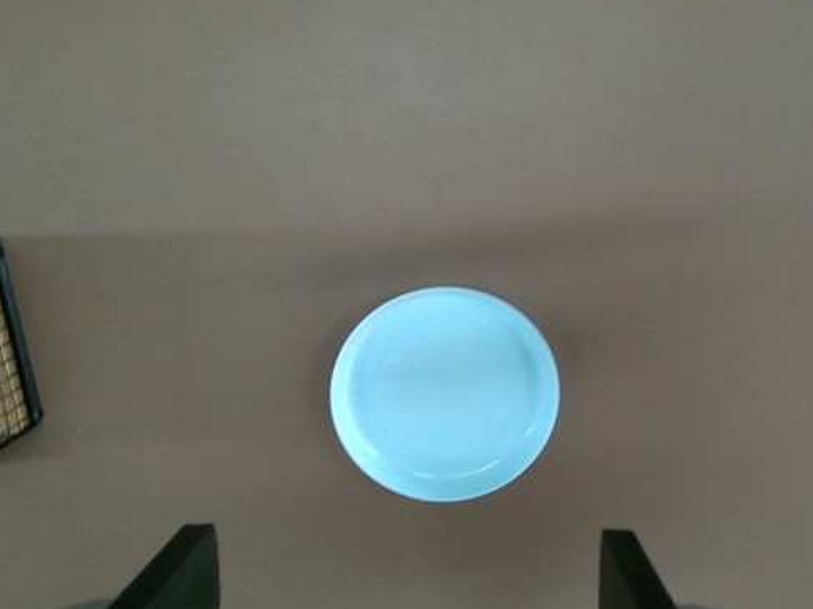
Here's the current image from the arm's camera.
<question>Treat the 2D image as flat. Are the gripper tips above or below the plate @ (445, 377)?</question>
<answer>below</answer>
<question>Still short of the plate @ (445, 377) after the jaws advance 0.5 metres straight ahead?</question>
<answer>no</answer>
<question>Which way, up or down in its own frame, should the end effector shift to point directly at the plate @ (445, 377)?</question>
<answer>down</answer>
